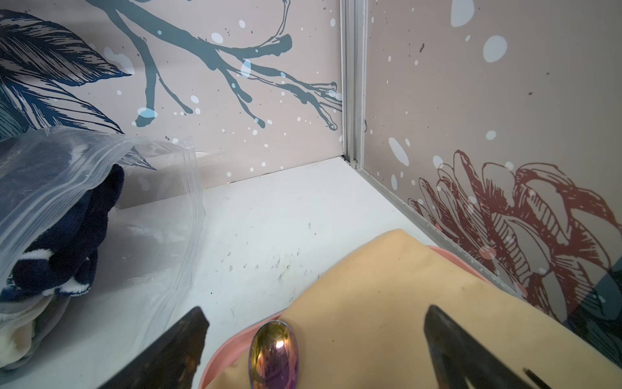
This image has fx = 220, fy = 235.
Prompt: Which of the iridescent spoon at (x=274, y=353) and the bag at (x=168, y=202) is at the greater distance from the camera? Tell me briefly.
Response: I think the bag.

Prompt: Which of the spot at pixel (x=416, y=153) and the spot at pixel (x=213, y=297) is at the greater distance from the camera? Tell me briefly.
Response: I think the spot at pixel (x=416, y=153).

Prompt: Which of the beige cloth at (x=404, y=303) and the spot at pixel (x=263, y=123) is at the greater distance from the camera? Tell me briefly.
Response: I think the spot at pixel (x=263, y=123).

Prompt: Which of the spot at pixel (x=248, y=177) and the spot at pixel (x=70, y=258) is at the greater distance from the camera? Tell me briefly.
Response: I think the spot at pixel (x=248, y=177).

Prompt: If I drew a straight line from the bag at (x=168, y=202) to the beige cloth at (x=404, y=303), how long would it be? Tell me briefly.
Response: About 424 mm.

